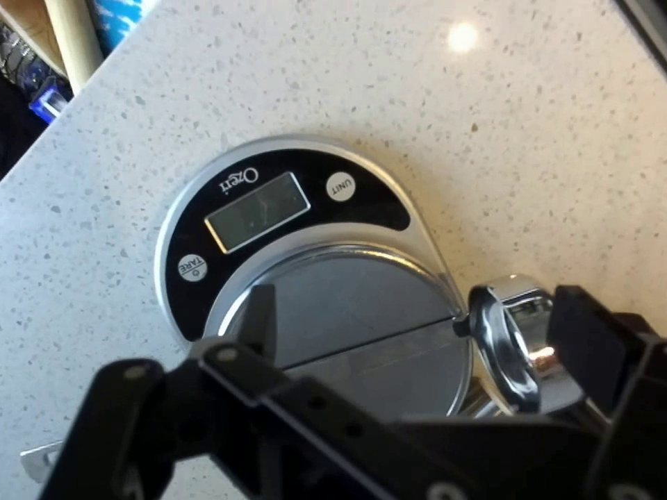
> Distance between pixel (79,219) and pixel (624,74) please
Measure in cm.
31.4 centimetres.
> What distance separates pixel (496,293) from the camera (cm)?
23.0 centimetres.
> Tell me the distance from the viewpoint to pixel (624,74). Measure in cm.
29.1 centimetres.
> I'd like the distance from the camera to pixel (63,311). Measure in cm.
29.2 centimetres.
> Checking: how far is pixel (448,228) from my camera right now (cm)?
30.5 centimetres.
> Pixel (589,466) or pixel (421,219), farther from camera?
Pixel (421,219).
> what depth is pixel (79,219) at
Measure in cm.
27.8 centimetres.
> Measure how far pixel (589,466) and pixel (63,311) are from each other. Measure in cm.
29.0 centimetres.
